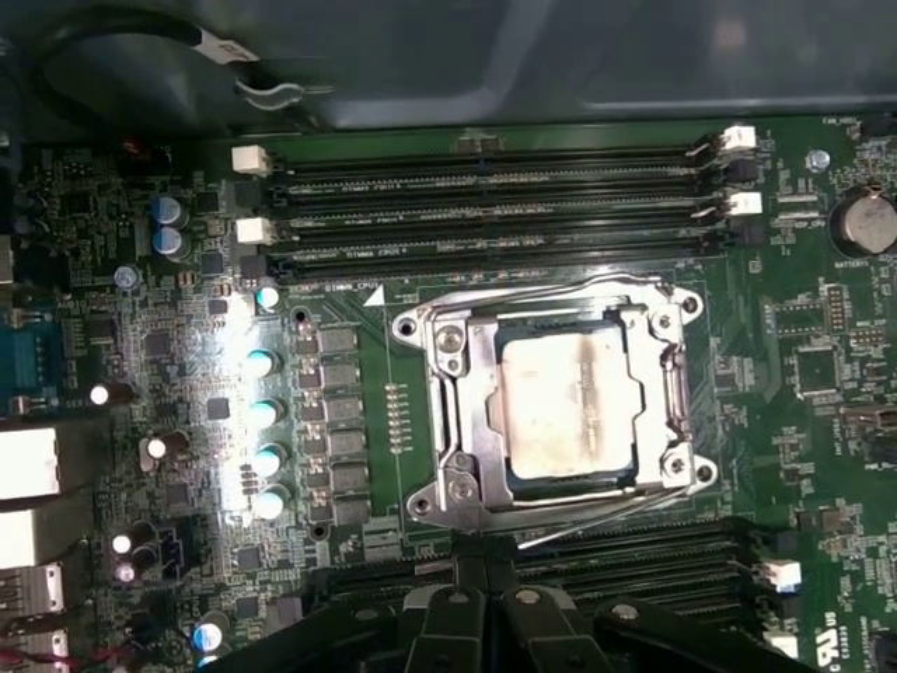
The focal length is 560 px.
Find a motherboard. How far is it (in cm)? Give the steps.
Position in the image: (599, 344)
Edges: (448, 129), (448, 575)
Span in the image = 575 − 129 = 446 px
Actual span ≈ 14.1 cm
Distance from the camera = focal length × actual span / span in the image = 560 × 14.1 / 446 = 17.7 cm
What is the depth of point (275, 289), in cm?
16.8
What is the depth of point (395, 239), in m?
0.176
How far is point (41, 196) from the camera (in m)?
0.166
